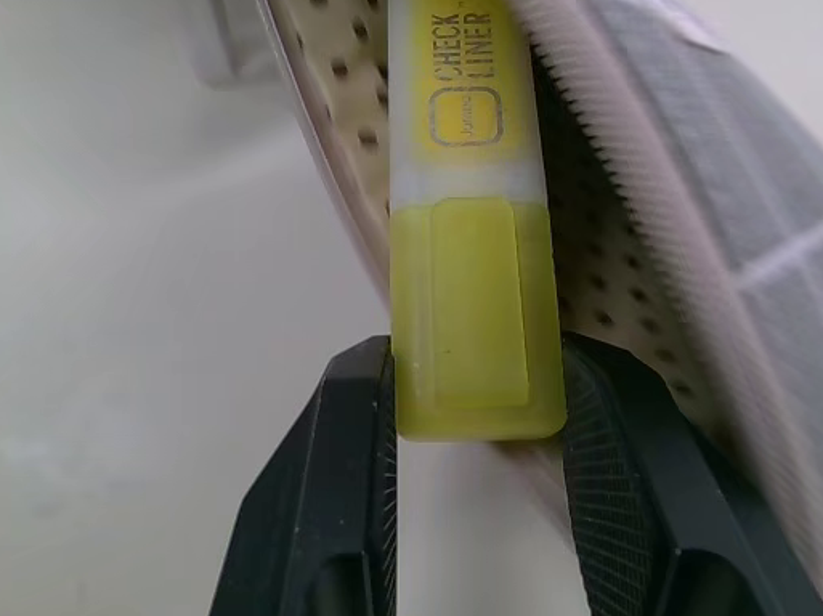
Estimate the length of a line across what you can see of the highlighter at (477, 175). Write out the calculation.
True span ≈ 2.3 cm
Opposite edges: (390, 181), (544, 171)
Span in the image = √((544 − 390)² + (181 − 171)²) = 154 px
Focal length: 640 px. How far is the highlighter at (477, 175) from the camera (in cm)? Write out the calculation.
Depth = focal length × true span ÷ span in the image = 640 × 2.3 ÷ 154 = 9.6 cm
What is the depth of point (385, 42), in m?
0.118
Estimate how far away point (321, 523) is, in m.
0.061
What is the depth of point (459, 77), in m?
0.100
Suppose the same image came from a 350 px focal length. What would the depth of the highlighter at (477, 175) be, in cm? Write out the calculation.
Depth = focal length × true span ÷ span in the image = 350 × 2.3 ÷ 154 = 5.2 cm
